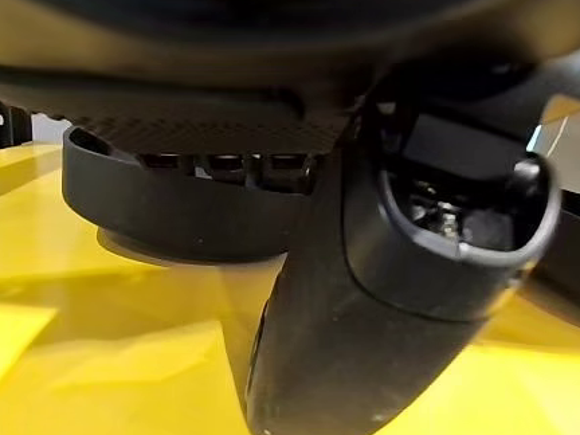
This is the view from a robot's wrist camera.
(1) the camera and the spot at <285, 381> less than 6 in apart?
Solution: yes
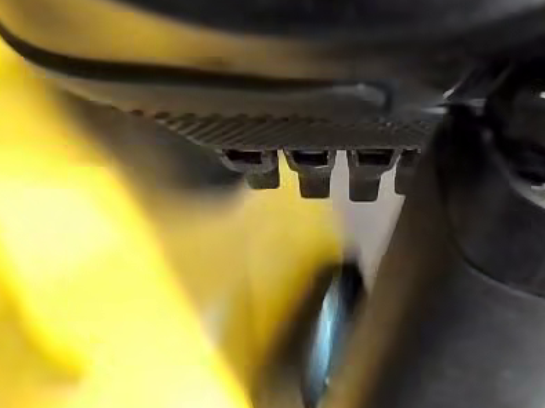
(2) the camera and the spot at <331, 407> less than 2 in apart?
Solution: no
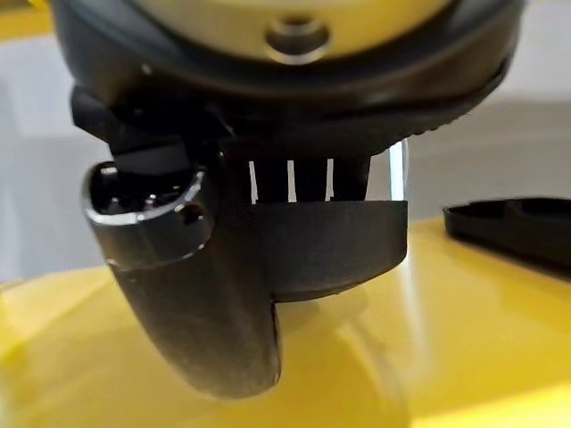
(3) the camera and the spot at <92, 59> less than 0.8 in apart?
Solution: no
